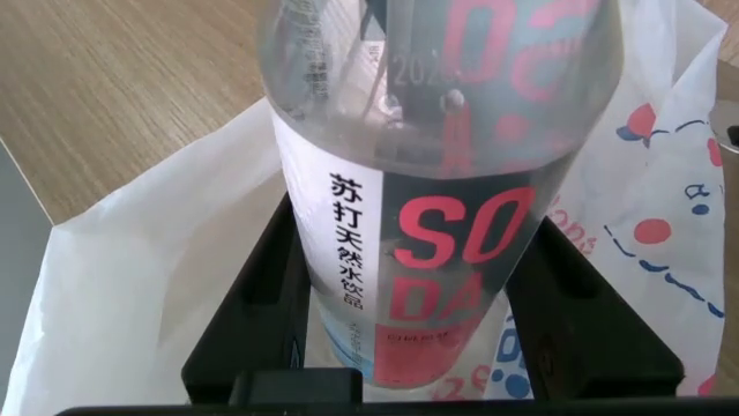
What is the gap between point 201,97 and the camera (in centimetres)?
25.3

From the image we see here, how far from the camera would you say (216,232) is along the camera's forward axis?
176 mm

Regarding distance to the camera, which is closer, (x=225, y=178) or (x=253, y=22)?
(x=225, y=178)

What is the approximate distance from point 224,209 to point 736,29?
0.434 m

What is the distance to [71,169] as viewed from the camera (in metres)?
0.214

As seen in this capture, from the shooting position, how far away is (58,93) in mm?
247

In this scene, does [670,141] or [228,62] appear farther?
[228,62]

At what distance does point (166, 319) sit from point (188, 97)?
0.512ft

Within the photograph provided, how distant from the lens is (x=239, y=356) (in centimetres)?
7.1

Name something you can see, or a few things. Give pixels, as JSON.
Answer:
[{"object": "soda bottle", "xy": [433, 173]}]

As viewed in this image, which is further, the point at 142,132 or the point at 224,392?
the point at 142,132

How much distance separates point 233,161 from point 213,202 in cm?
2.3

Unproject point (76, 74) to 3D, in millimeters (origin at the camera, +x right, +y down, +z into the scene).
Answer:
(-201, -91, 258)

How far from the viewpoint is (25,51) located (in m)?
0.266

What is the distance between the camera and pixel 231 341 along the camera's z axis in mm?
73

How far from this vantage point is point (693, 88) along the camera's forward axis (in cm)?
16.0

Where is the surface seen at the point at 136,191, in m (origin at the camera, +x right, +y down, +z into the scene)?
(-0.095, -0.006, 0.155)

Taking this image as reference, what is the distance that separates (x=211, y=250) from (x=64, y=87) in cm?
18.1
